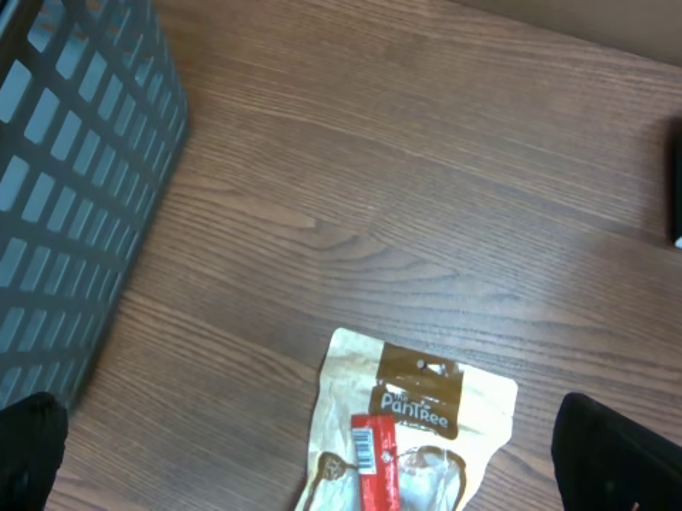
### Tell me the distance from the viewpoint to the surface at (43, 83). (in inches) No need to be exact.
8 in

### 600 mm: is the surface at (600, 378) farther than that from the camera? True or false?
False

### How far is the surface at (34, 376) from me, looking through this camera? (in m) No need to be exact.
0.29 m

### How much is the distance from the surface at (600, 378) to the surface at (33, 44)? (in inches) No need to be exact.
18 in

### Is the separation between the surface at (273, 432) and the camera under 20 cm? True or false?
False

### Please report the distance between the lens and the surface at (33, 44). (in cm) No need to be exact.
19 cm

